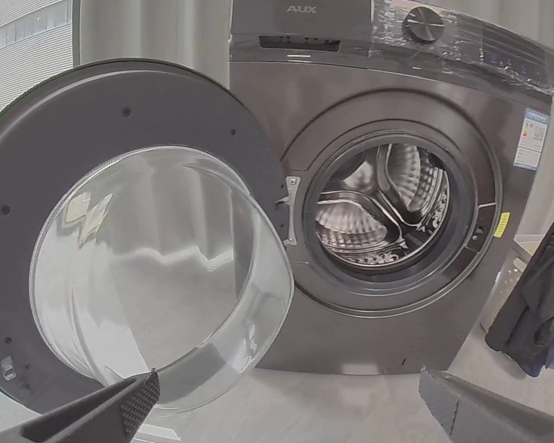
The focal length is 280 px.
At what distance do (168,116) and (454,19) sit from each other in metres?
0.443

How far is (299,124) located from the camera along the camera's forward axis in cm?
42.4

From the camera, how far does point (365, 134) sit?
0.427 meters

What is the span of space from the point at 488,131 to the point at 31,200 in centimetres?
61.0

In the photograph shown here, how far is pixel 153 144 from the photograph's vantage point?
0.811ft

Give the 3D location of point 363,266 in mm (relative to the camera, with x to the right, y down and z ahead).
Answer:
(193, 101, 599)

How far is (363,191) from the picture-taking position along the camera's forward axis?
2.441ft

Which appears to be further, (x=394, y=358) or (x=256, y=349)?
(x=394, y=358)

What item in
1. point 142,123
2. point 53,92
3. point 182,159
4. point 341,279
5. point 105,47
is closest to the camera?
point 53,92

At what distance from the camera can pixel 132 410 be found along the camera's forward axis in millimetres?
75

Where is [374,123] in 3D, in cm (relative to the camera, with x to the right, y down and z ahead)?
(15.6, -16.0, 42.1)

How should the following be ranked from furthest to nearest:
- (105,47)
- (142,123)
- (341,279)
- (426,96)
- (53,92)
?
1. (105,47)
2. (341,279)
3. (426,96)
4. (142,123)
5. (53,92)

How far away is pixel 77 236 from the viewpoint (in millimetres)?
213

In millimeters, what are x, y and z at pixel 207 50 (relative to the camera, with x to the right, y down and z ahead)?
(-234, -575, 835)

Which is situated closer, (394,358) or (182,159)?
(182,159)

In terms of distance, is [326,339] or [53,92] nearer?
[53,92]

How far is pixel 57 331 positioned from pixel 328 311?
48.8 cm

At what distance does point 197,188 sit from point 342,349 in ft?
1.743

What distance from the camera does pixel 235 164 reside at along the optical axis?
331 mm

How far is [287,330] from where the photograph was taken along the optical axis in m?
0.604

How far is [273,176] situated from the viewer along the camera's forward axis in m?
0.390

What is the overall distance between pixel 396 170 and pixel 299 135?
420mm

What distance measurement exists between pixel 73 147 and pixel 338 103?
1.175ft
